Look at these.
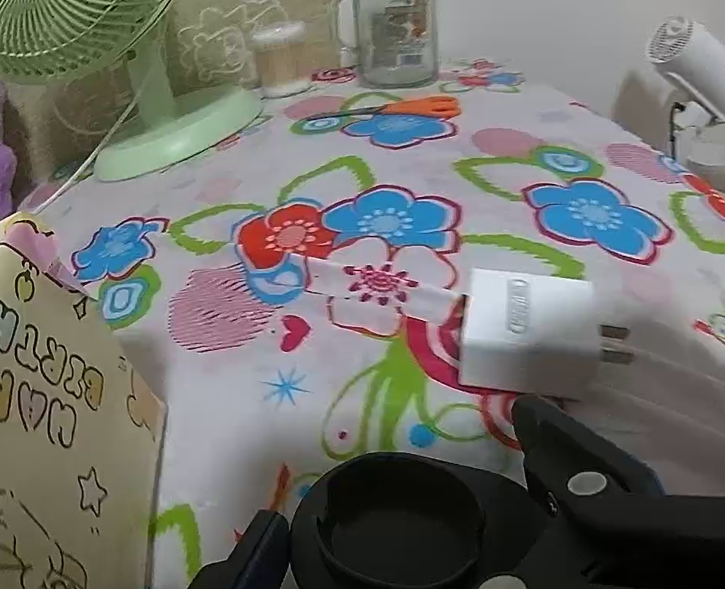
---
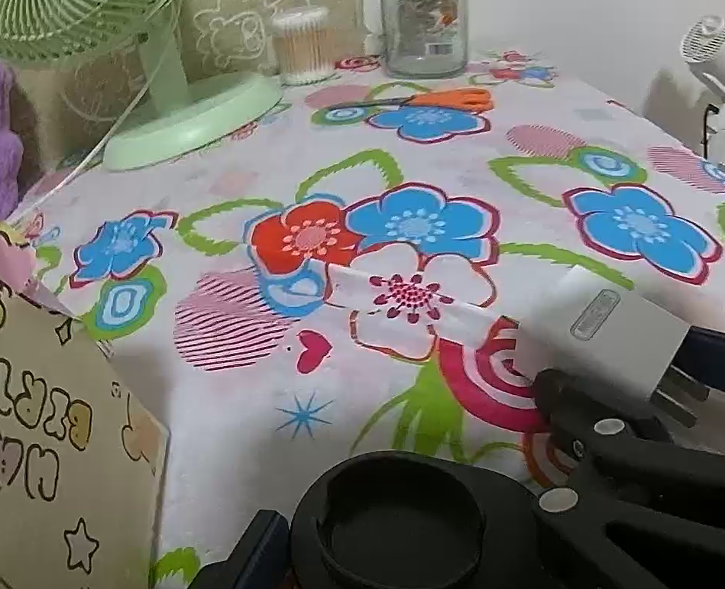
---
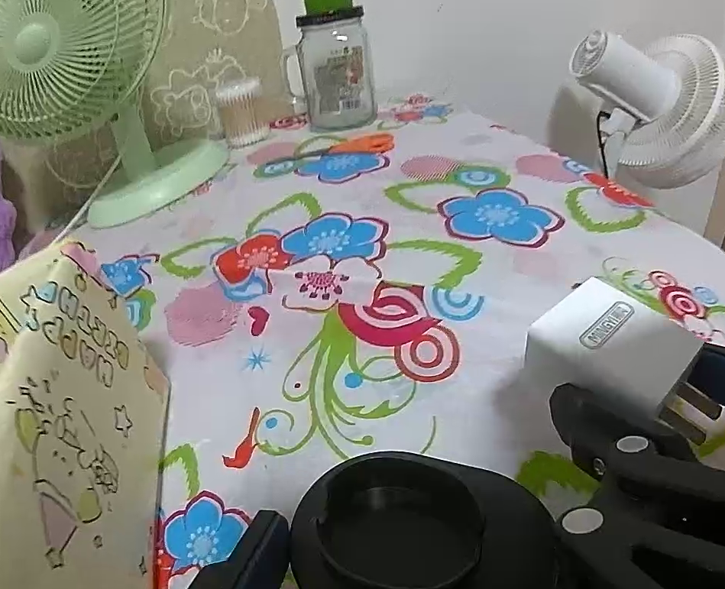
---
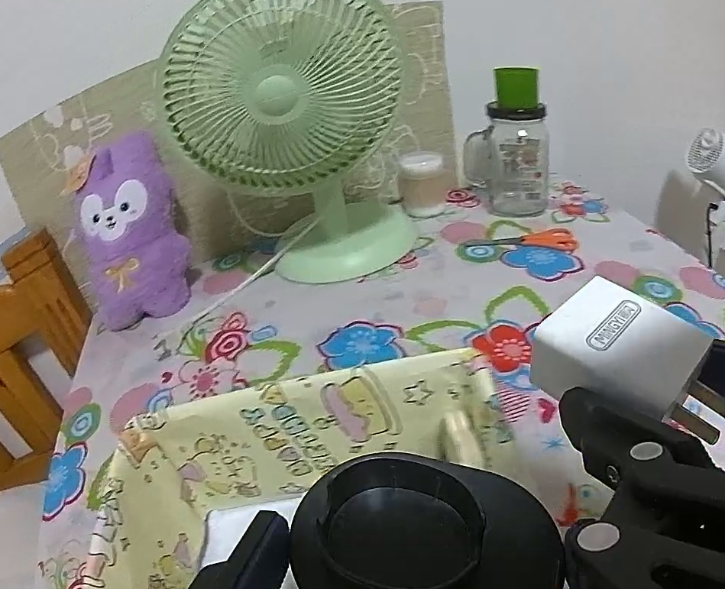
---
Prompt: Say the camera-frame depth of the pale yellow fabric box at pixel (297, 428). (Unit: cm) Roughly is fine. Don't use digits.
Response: Twenty-four centimetres

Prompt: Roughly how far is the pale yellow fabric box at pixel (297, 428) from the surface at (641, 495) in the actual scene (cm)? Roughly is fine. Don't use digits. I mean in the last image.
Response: Twenty centimetres

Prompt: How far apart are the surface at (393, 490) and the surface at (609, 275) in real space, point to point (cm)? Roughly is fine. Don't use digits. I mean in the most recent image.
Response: Forty-one centimetres

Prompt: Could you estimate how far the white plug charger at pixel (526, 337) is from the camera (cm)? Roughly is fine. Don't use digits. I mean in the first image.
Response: Fourteen centimetres

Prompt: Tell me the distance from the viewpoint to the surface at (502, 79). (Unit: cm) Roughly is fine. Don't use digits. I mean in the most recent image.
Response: Forty-nine centimetres

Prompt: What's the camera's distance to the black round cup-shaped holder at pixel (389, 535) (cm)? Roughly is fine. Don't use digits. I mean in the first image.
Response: Ten centimetres

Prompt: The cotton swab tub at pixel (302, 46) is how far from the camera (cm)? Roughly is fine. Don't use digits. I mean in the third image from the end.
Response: Forty-one centimetres

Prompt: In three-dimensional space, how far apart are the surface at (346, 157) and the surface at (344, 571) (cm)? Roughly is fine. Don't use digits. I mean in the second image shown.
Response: Twenty-four centimetres

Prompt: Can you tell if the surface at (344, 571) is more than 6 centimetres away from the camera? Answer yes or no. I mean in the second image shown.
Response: Yes

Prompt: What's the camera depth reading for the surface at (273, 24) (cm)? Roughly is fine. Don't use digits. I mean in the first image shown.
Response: Forty-four centimetres

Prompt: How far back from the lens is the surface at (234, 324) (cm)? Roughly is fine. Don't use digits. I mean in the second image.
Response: Nineteen centimetres

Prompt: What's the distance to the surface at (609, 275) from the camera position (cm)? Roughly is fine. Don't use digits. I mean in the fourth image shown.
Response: Forty-three centimetres

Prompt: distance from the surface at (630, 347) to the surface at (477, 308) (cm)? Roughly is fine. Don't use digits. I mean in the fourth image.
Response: Thirty centimetres

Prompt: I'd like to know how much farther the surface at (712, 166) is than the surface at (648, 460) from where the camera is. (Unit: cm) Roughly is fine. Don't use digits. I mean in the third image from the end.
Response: Nineteen centimetres

